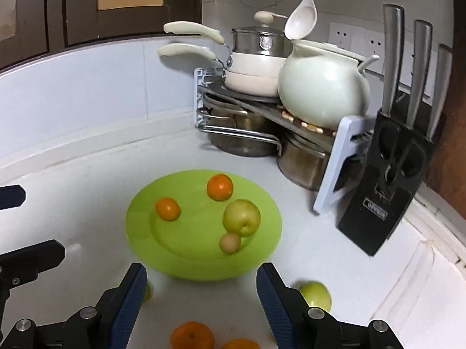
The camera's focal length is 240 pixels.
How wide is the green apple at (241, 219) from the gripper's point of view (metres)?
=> 0.049 metres
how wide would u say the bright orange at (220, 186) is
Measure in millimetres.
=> 41 millimetres
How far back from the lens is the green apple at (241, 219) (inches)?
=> 11.4 inches
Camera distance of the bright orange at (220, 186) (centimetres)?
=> 35.4 centimetres
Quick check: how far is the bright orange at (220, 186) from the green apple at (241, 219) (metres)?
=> 0.082 metres
